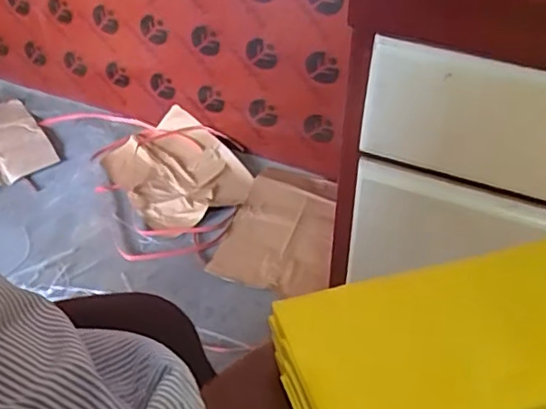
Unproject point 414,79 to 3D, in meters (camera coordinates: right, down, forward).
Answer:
(0.128, -0.113, 0.556)

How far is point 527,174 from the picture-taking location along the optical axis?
56.6cm

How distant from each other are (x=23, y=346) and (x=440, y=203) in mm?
443

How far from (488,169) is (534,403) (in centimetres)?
27.0

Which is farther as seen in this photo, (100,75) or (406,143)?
(100,75)

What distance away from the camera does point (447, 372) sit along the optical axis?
1.216 ft

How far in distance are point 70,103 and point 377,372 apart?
1444 millimetres

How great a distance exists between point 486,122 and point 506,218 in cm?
10.9

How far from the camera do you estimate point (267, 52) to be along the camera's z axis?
122.0 cm

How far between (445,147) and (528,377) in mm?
268

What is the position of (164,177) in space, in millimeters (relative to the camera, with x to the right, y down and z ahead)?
(-247, -62, 1364)

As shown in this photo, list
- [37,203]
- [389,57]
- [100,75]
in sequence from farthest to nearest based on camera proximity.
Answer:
[100,75] > [37,203] > [389,57]

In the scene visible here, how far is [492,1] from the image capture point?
0.484 metres

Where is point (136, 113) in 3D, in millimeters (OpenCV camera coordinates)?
(-348, -231, 1519)

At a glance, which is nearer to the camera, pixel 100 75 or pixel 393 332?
pixel 393 332

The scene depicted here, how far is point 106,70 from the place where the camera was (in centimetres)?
147.6

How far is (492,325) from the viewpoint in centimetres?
39.1

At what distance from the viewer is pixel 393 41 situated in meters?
0.541

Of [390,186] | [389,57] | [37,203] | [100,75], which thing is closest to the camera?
[389,57]

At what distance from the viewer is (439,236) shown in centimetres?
65.1

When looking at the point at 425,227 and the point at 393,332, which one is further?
the point at 425,227

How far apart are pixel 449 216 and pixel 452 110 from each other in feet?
0.398

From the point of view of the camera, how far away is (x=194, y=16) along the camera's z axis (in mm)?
1252
